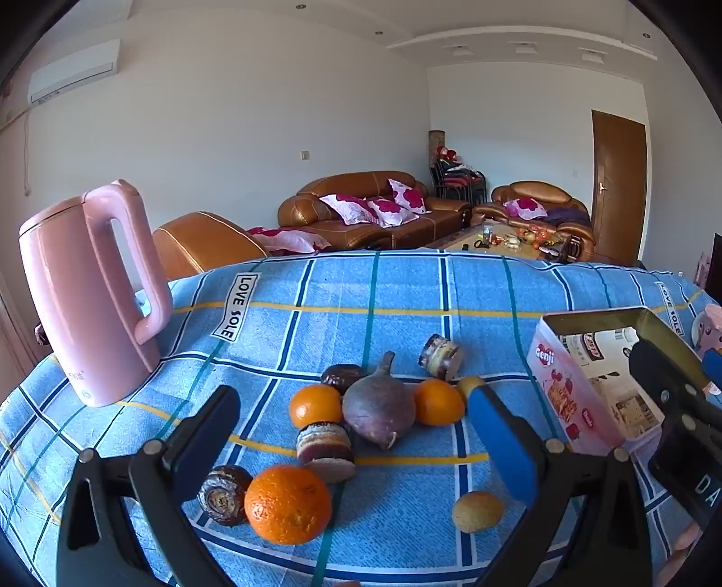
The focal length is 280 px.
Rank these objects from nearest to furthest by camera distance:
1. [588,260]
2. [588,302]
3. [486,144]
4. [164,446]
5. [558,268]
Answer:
[164,446]
[588,302]
[558,268]
[588,260]
[486,144]

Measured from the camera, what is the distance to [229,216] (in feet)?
6.607

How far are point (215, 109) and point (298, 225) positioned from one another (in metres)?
1.268

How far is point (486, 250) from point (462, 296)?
139.0 cm

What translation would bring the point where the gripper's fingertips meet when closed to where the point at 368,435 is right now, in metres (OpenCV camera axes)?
(0.010, 0.042, 0.026)

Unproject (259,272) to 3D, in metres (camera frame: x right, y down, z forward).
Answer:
(-0.117, -0.045, 0.329)

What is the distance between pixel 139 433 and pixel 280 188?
8.122ft

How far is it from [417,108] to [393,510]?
4.507 meters

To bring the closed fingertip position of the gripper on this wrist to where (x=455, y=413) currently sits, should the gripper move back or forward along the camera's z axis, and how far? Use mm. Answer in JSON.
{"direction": "forward", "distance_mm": 42}

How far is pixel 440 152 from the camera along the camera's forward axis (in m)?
3.362

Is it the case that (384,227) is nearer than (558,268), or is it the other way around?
(558,268)

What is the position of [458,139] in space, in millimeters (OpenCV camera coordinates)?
(1615, -2591, 3424)

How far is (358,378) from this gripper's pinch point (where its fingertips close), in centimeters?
7.8

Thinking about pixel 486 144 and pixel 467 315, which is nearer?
pixel 467 315

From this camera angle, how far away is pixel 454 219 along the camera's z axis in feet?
9.144

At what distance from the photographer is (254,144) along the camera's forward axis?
1.952 metres

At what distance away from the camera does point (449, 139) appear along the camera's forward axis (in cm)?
351.8

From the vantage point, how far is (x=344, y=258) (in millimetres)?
327

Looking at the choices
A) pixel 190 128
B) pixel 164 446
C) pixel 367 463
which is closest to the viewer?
pixel 164 446

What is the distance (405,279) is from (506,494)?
9.12 inches

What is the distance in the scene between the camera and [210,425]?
0.255 feet

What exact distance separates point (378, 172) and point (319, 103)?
1.029 m

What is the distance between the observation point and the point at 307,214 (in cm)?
218.1

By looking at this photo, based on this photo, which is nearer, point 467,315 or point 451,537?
point 451,537

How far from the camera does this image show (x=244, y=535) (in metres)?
0.112

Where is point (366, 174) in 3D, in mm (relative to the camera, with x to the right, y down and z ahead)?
(145, -1437, 2701)

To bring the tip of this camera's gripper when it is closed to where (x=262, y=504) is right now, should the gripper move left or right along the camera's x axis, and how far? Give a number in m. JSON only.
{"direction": "left", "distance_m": 0.043}
